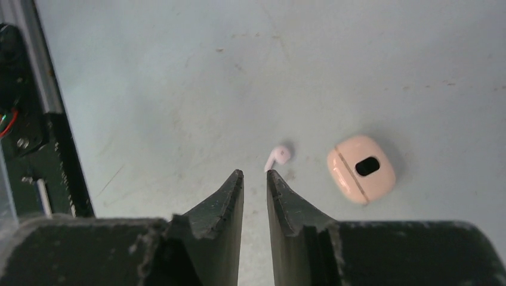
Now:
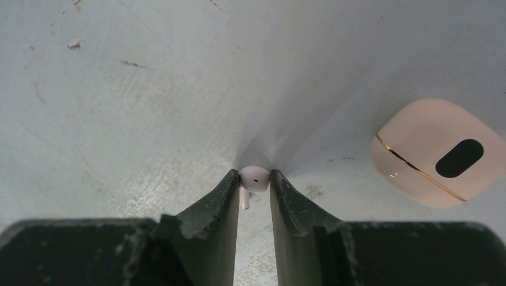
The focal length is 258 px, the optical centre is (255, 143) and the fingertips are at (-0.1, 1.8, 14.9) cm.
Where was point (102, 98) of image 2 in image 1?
[214, 75]
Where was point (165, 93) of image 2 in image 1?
[244, 86]
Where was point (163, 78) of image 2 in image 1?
[248, 79]
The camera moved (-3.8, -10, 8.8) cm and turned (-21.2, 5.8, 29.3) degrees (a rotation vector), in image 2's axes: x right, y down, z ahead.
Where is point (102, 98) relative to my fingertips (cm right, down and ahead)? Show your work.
In image 1: (214, 75)
Lens distortion: small
With the camera's turn undone = (214, 75) rotated by (21.2, -5.8, -29.3) degrees = (117, 2)
Disparity in y = 2 − 98 = -96 px
Pixels from centre = 2 − 143 = -141 px
Depth = (focal length × move down − pixels from centre × move ahead) / disparity = (258 × (-10) − (-141) × 8.8) / (-96) = (-2580 − (-1240.8)) / (-96) = -1339.2 / (-96) = 14.0 cm
Right of the camera = (x − centre x) × depth / focal length = (102 − 255) × 14.0 / 258 = -8.3 cm
Down from the camera = (y − centre y) × depth / focal length = (98 − 143) × 14.0 / 258 = -2.4 cm
Offset = (right, down, depth) − fingertips = (-8.3, -2.4, 14.0) − (-0.1, 1.8, 14.9) = (-8.2, -4.2, -0.9) cm
Is that point where the fingertips would close? no
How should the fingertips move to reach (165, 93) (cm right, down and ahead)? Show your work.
In image 1: (244, 86)
Lens distortion: small
With the camera's turn undone = (244, 86) rotated by (21.2, -5.8, -29.3) degrees = (156, -2)
Disparity in y = -2 − 93 = -95 px
Pixels from centre = -2 − 143 = -145 px
Depth = (focal length × move down − pixels from centre × move ahead) / disparity = (258 × (-10) − (-145) × 8.8) / (-95) = (-2580 − (-1276)) / (-95) = -1304 / (-95) = 13.7 cm
Right of the camera = (x − centre x) × depth / focal length = (165 − 255) × 13.7 / 258 = -4.8 cm
Down from the camera = (y − centre y) × depth / focal length = (93 − 143) × 13.7 / 258 = -2.7 cm
Offset = (right, down, depth) − fingertips = (-4.8, -2.7, 13.7) − (-0.1, 1.8, 14.9) = (-4.7, -4.5, -1.2) cm
Is that point where the fingertips would close? no
